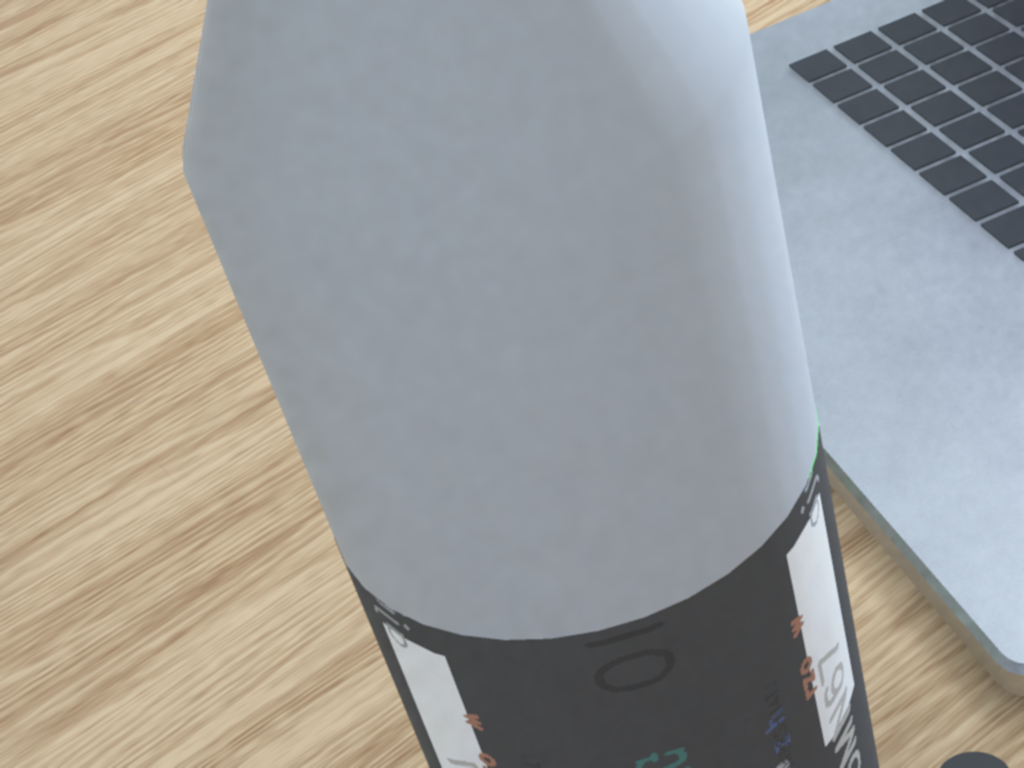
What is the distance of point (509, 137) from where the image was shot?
0.239 m

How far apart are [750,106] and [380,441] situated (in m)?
0.073

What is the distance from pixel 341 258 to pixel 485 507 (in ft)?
0.157

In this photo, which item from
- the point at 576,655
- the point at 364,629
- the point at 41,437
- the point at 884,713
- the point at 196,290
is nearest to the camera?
the point at 576,655

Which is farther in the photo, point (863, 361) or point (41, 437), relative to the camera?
point (41, 437)

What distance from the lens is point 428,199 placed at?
0.791ft

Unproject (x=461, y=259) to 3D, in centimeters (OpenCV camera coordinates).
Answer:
(-0.7, -1.7, 24.4)

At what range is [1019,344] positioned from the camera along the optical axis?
0.535 metres

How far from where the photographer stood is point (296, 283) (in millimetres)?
255

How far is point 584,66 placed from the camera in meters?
0.241

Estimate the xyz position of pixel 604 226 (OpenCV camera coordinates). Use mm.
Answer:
(12, -21, 246)

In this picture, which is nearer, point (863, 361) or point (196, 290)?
point (863, 361)

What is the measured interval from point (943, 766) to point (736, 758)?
108 mm

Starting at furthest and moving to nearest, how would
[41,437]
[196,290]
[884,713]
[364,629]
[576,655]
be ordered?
[196,290] → [41,437] → [364,629] → [884,713] → [576,655]

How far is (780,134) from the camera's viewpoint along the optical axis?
65.2 cm

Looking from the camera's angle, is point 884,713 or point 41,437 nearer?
point 884,713

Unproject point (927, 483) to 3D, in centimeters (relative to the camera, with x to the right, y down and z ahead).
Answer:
(11.4, 2.7, 50.0)

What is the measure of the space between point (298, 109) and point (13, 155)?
0.601 m

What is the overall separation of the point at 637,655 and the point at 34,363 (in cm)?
43.3

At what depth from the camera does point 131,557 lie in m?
0.575

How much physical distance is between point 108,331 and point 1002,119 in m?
0.331

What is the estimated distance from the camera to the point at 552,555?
10.94 inches

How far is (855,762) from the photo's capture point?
0.345 meters
